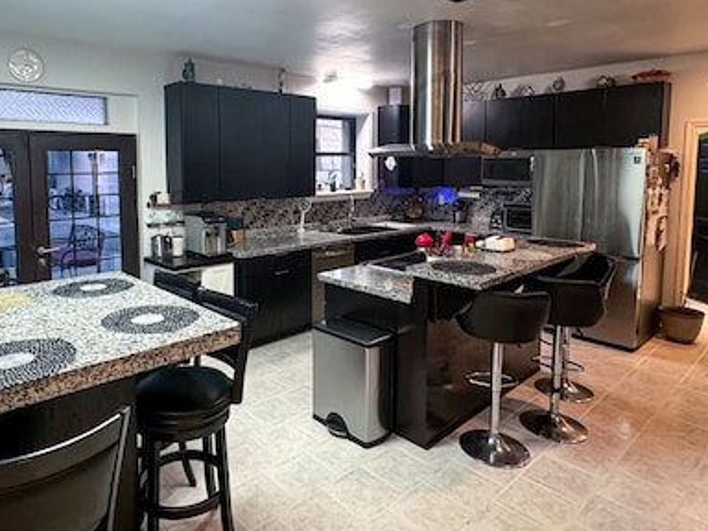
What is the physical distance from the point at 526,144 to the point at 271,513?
179 inches

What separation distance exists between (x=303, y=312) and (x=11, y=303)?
3019 millimetres

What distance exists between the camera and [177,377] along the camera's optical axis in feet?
6.60

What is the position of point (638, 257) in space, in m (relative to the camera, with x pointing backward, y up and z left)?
(-4.62, 0.13, -2.36)

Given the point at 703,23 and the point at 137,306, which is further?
the point at 703,23

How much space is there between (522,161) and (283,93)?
9.06 ft

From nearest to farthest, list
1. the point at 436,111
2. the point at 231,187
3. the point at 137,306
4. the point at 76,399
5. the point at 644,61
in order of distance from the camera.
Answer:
the point at 76,399
the point at 137,306
the point at 436,111
the point at 231,187
the point at 644,61

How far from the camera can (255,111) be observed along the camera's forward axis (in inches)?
171

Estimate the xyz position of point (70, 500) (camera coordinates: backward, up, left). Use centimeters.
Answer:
(-115, -58, 71)

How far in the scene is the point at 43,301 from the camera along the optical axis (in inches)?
75.3

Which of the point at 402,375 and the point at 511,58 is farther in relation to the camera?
the point at 511,58

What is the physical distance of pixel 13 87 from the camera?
299 centimetres

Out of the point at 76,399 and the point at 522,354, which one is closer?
the point at 76,399

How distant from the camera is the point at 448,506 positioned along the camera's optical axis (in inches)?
101

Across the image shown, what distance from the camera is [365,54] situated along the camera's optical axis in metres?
4.23

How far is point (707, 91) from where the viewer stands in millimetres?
4929

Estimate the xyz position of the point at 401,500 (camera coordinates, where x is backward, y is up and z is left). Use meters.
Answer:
(-2.56, -1.12, -0.18)

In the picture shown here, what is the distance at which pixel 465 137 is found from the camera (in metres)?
5.83

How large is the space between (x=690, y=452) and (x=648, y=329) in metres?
2.06

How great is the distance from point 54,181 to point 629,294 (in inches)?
195

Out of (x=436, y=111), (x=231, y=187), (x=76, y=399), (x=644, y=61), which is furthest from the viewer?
(x=644, y=61)

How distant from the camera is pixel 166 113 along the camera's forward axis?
12.9 ft

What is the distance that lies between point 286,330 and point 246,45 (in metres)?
2.64
